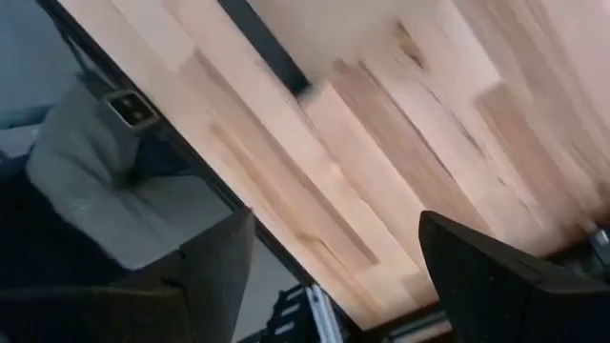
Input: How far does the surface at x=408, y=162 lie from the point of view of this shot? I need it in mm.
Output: It's about 341 mm away.
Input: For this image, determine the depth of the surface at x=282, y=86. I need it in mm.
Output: Roughly 337 mm.
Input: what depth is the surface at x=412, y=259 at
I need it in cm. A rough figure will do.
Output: Close to 39 cm.
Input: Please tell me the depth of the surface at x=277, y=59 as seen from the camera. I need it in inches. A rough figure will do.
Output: 13 in from the camera.
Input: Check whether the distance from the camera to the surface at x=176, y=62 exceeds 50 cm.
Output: No.
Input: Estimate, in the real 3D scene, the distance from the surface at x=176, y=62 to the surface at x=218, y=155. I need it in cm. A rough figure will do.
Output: Close to 12 cm.
